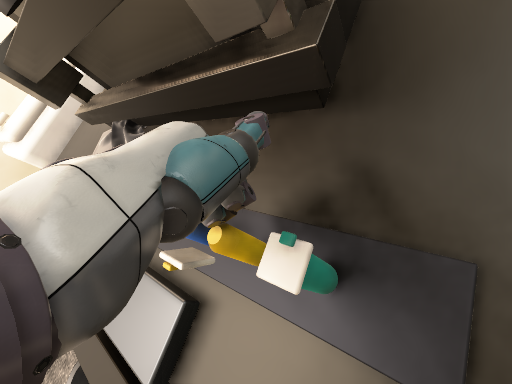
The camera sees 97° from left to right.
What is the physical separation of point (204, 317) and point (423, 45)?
15.52 inches

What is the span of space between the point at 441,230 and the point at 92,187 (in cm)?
22.4

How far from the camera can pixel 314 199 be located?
0.246 m

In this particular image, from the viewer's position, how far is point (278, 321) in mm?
212

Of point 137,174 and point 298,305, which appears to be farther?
point 298,305

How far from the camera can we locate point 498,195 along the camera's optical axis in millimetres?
167

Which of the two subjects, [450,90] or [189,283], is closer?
[450,90]

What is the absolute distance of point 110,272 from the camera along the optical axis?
0.065 metres

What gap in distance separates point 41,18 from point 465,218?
1.735ft

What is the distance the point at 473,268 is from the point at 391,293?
0.175 ft

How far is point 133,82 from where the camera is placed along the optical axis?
1.522ft

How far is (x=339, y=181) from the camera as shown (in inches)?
9.42

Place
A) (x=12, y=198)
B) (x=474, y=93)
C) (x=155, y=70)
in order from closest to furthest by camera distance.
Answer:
(x=12, y=198), (x=474, y=93), (x=155, y=70)

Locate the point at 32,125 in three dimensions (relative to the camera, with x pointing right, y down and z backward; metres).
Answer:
(-0.942, -0.280, -0.954)

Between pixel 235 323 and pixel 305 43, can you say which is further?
pixel 235 323

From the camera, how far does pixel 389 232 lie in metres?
0.195

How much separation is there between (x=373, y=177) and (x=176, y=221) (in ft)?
0.651

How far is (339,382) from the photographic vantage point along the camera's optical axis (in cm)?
17.0

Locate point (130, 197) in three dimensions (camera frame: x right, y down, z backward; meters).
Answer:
(-0.043, 0.002, -0.077)

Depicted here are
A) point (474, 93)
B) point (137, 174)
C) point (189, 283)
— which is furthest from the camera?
point (189, 283)

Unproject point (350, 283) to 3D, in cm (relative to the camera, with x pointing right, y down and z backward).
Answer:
(7.7, 7.5, -18.5)

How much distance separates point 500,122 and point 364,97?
0.122 meters

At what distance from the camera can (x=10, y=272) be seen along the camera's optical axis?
1.92 inches
